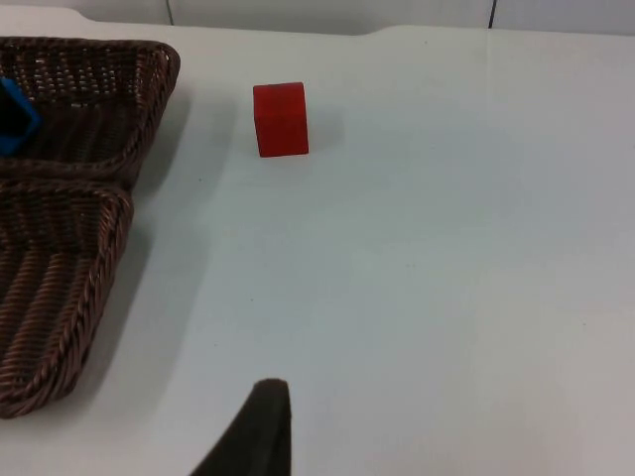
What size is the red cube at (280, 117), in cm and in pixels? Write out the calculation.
True size ≈ 6.6 cm
Edge pixels: (278, 85), (283, 155)
Size in the image = √((283 - 278)² + (155 - 85)²) = 70 px
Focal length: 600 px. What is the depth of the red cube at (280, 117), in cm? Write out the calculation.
Distance = focal length · true size / size in the image = 600 · 6.6 / 70 = 56.6 cm
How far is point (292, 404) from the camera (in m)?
0.416
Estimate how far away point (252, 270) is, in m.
0.495
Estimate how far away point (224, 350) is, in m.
0.446
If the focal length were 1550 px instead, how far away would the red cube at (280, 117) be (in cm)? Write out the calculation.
Distance = focal length · true size / size in the image = 1550 · 6.6 / 70 = 146.1 cm
